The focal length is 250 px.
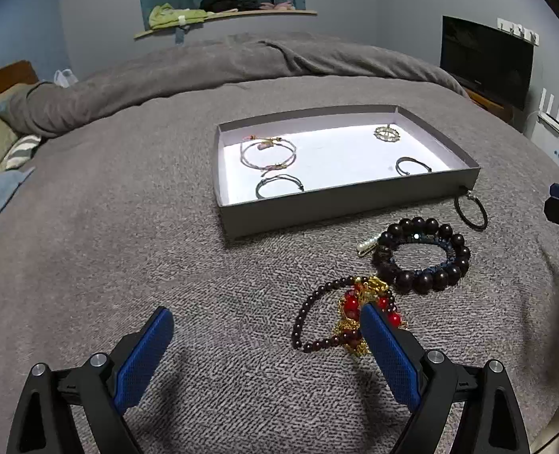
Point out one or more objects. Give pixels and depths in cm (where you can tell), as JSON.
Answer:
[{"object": "red-and-gold beaded bracelet", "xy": [343, 316]}, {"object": "TV", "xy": [487, 61]}, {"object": "grey shallow tray", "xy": [347, 206], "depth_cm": 20.4}, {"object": "black cord bracelet", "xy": [471, 212]}, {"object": "large dark bead bracelet", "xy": [421, 256]}, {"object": "gold ornament", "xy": [387, 133], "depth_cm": 32.7}]

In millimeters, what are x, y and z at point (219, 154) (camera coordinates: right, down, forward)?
(-71, -88, 280)

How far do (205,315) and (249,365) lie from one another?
0.048 meters

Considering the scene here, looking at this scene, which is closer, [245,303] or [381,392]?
[381,392]

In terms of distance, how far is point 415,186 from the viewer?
0.673 ft

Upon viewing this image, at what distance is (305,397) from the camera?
107 millimetres

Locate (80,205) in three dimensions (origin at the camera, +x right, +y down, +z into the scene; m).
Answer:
(-0.281, -0.035, 0.264)

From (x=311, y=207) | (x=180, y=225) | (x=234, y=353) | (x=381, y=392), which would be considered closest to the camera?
(x=381, y=392)

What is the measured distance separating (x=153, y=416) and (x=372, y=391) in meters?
0.125

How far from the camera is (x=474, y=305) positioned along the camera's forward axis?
0.133 metres

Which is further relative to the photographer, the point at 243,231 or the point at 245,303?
the point at 243,231

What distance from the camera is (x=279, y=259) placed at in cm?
18.6

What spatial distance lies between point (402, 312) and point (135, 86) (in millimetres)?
849

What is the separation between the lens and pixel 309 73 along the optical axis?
2.118ft

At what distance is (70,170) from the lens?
35.7cm

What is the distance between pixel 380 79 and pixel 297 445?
2.883ft

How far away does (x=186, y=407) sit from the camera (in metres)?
0.102

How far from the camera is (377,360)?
0.087 meters
